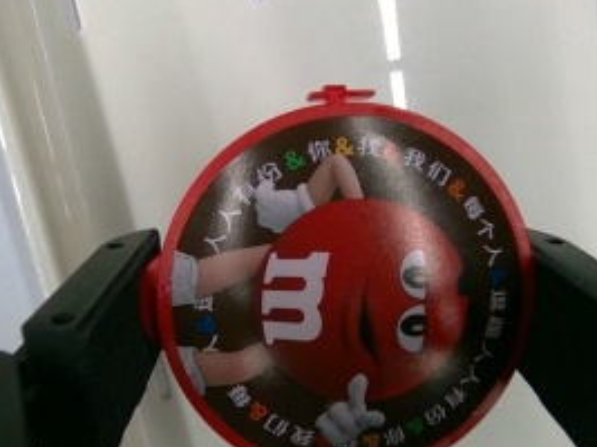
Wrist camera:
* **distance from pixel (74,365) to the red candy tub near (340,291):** 4.0 centimeters
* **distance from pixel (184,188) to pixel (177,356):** 8.1 centimeters
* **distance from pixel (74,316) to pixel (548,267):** 7.3 centimeters
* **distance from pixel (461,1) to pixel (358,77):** 4.3 centimeters
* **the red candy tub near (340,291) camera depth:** 7.8 centimeters
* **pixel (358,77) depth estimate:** 15.6 centimeters
